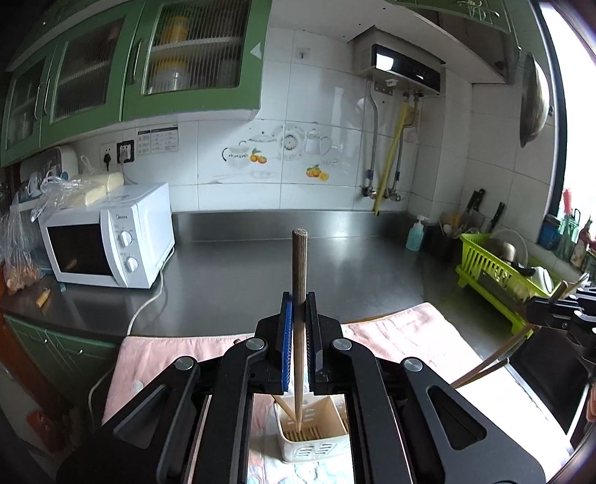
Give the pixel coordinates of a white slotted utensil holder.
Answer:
(311, 440)

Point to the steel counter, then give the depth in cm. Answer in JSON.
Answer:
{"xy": [260, 264], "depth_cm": 75.4}

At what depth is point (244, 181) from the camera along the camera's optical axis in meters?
0.85

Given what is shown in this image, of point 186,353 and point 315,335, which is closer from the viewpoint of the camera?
point 315,335

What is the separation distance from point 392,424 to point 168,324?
544 millimetres

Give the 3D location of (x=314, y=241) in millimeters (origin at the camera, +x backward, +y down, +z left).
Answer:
(-965, 2, -58)

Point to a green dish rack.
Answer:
(499, 279)

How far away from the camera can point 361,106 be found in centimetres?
81.8

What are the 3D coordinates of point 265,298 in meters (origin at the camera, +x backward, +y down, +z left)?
(-0.591, 0.153, 0.093)

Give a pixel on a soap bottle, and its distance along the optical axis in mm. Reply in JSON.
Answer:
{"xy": [415, 234], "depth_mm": 934}

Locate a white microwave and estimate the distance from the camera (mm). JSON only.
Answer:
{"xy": [108, 242], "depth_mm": 436}

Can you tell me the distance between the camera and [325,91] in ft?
2.51

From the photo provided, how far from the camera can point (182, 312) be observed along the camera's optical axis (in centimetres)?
49.3

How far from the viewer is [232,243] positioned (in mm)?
885

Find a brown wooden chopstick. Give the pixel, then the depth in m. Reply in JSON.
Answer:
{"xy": [298, 282], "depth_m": 0.111}

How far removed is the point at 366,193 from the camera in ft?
3.25

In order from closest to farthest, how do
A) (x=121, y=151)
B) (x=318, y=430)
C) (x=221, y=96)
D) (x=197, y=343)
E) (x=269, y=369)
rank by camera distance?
(x=269, y=369)
(x=318, y=430)
(x=197, y=343)
(x=221, y=96)
(x=121, y=151)

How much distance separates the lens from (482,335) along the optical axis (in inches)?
17.93

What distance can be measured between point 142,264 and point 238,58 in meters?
0.58

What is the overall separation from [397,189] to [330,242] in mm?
422

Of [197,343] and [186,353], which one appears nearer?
[186,353]

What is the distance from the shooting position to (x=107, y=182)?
21.37 inches

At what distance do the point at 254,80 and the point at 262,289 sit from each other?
1.798 feet
